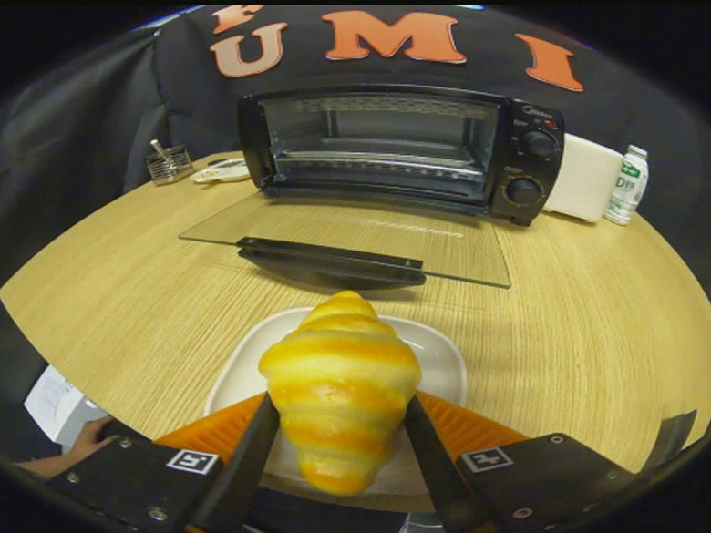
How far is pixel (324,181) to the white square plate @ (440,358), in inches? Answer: 11.6 inches.
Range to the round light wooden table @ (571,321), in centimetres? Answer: 20.8 centimetres.
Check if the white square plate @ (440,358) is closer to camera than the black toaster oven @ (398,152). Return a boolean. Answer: True
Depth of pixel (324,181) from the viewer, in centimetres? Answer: 37.7 centimetres.
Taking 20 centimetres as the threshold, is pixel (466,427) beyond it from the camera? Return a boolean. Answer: False
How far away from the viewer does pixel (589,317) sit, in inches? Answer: 8.2 inches.
